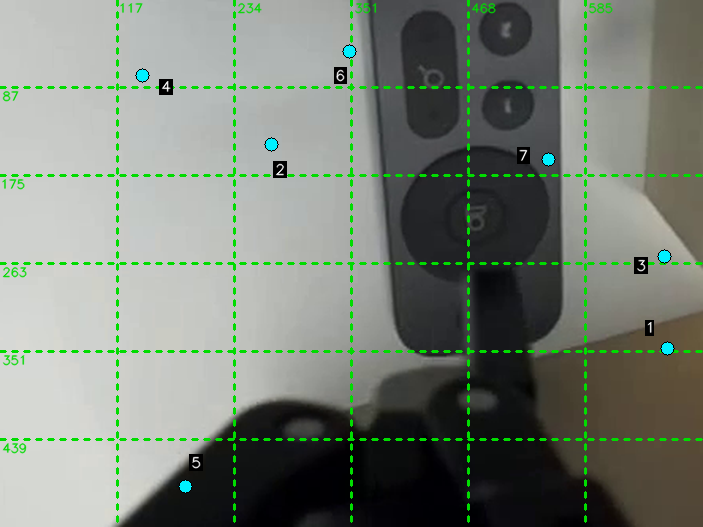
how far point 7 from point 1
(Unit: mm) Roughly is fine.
approximately 65 mm

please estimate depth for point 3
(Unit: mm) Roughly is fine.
approximately 315 mm

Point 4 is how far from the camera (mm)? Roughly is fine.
approximately 279 mm

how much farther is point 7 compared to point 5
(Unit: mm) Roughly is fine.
approximately 179 mm

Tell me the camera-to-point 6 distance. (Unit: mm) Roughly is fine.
approximately 281 mm

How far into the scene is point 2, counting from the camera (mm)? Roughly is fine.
approximately 290 mm

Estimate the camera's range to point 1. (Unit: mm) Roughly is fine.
approximately 312 mm

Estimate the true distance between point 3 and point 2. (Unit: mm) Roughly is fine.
approximately 112 mm

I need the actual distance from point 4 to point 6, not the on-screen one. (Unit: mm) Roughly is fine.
approximately 50 mm

